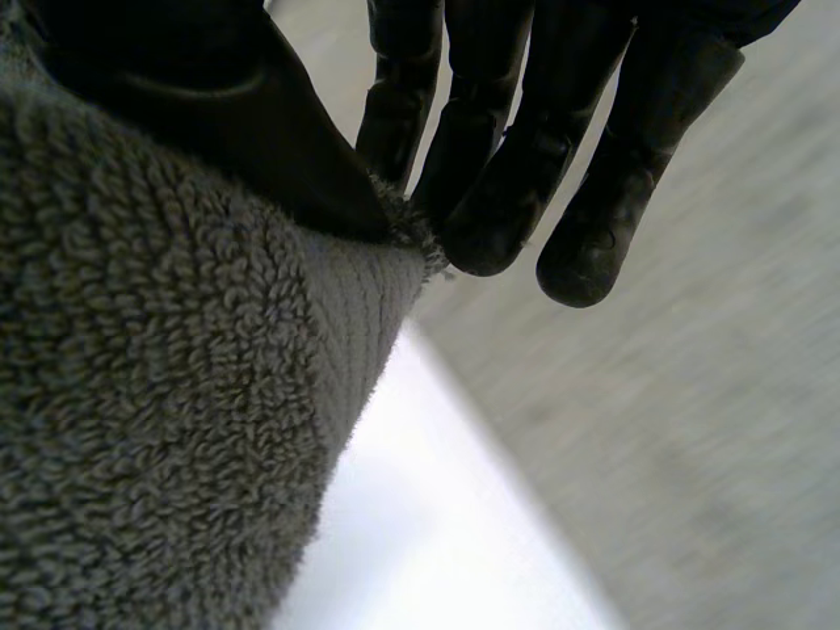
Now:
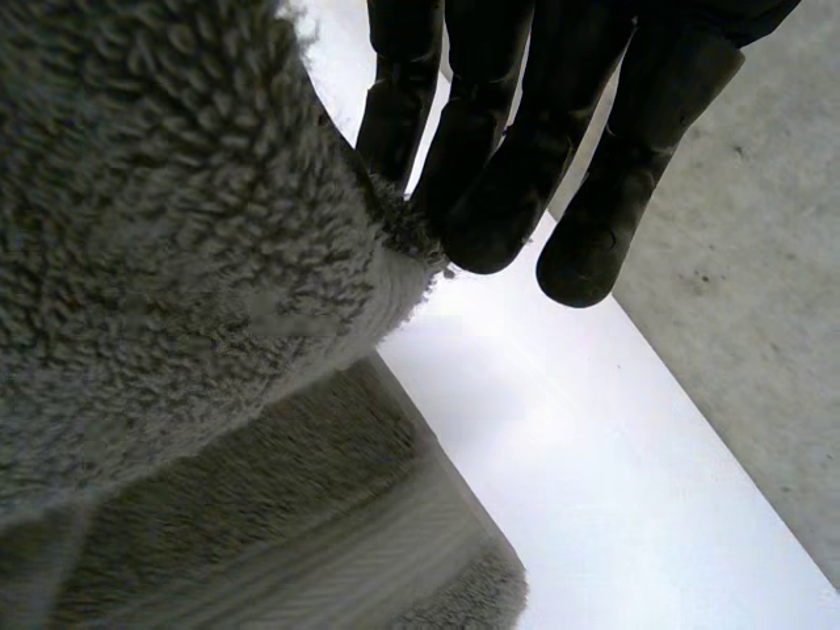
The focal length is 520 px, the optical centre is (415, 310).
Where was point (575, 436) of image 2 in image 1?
[418, 573]
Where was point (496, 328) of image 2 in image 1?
[358, 484]
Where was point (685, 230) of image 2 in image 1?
[523, 375]
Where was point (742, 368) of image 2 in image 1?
[568, 488]
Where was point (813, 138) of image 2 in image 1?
[604, 313]
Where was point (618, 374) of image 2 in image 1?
[467, 504]
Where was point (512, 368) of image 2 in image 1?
[368, 520]
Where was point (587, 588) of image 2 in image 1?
out of view
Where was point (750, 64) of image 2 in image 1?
hidden
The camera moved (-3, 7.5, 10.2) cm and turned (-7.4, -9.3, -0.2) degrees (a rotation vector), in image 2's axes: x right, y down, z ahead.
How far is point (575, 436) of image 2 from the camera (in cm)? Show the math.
In image 1: (418, 573)
Lens distortion: small
Corrected for the turn = (418, 573) rotated by (7.4, 9.3, 0.2) degrees = (500, 496)
Disparity in x = 500 - 575 = -75 px
Pixels from centre = 500 - 415 = 85 px
Depth = (focal length * move right - pixels from centre * move ahead) / disparity = (520 * (-3) - 85 * 10.2) / (-75) = (-1560 - 867) / (-75) = -2427 / (-75) = 32.4 cm
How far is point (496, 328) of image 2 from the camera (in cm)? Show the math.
In image 1: (358, 484)
Lens distortion: small
Corrected for the turn = (358, 484) rotated by (7.4, 9.3, 0.2) degrees = (443, 411)
Disparity in y = 411 - 328 = 83 px
Pixels from centre = 411 - 310 = 101 px
Depth = (focal length * move down - pixels from centre * move ahead) / disparity = (520 * 7.5 - 101 * 10.2) / 83 = (3900 - 1030.2) / 83 = 2869.8 / 83 = 34.6 cm
